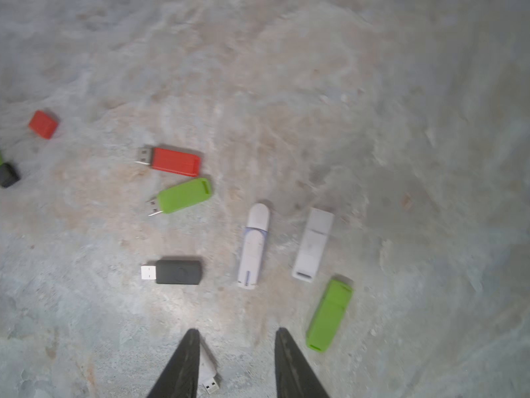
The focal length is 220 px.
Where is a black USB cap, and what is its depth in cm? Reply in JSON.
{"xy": [169, 271], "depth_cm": 19.6}
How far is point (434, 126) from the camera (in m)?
0.185
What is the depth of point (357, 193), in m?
0.192
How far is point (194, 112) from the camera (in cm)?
19.6
